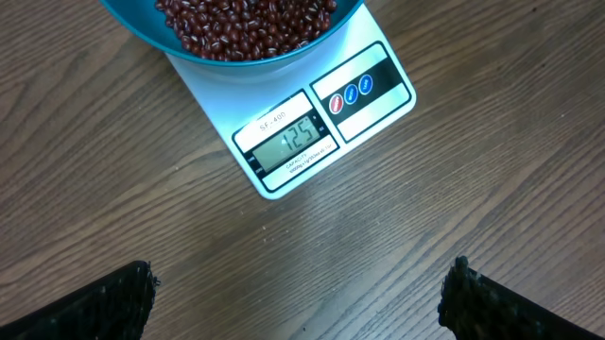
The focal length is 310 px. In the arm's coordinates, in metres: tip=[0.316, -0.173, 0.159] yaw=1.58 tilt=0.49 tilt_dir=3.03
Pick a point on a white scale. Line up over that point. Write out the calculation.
White scale: at (293, 116)
Where the gripper would land: (290, 215)
Error right in the image ≈ 0.002 m
Error up in the image ≈ 0.081 m
Image right, in the arm's axes = (cos(yaw), sin(yaw)) = (cos(1.58), sin(1.58)) = (-0.009, 1.000)
Image up, in the arm's axes = (-sin(yaw), cos(yaw)) = (-1.000, -0.009)
Move = error right × image right + error up × image up = 0.002 × (-0.009, 1.000) + 0.081 × (-1.000, -0.009) = (-0.081, 0.001) m
Target = tip + move = (0.316, -0.173) + (-0.081, 0.001) = (0.235, -0.172) m
Distance to move = √((-0.081)² + 0.001²) = 0.081 m
Already lined up (within 0.02 m)? 0.081 ≥ 0.02, so no
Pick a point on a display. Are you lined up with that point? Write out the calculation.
Display: at (299, 135)
Where the gripper would land: (290, 215)
Error right in the image ≈ 0.007 m
Error up in the image ≈ 0.067 m
Image right, in the arm's axes = (cos(yaw), sin(yaw)) = (cos(1.58), sin(1.58)) = (-0.009, 1.000)
Image up, in the arm's axes = (-sin(yaw), cos(yaw)) = (-1.000, -0.009)
Move = error right × image right + error up × image up = 0.007 × (-0.009, 1.000) + 0.067 × (-1.000, -0.009) = (-0.067, 0.006) m
Target = tip + move = (0.316, -0.173) + (-0.067, 0.006) = (0.249, -0.167) m
Distance to move = √((-0.067)² + 0.006²) = 0.067 m
Lined up (within 0.02 m)? 0.067 ≥ 0.02, so no
